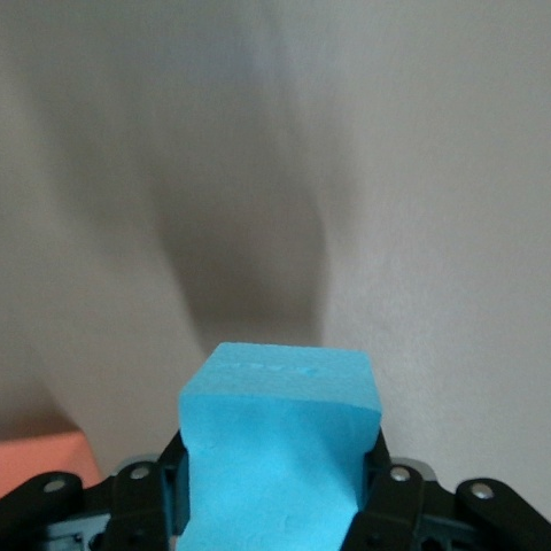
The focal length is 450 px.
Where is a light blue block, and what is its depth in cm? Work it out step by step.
Position in the image: (280, 419)
Opposite edges: (187, 446), (369, 448)
Span in pixels = √((369 - 187)² + (448 - 446)²) = 182 px
Real span ≈ 5.1 cm
Depth = focal length × real span / span in pixels = 450 × 5.1 / 182 = 12.6 cm
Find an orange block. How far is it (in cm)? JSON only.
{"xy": [2, 465], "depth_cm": 23.8}
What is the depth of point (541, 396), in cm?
25.2
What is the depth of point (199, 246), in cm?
22.2
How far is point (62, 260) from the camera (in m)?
0.22
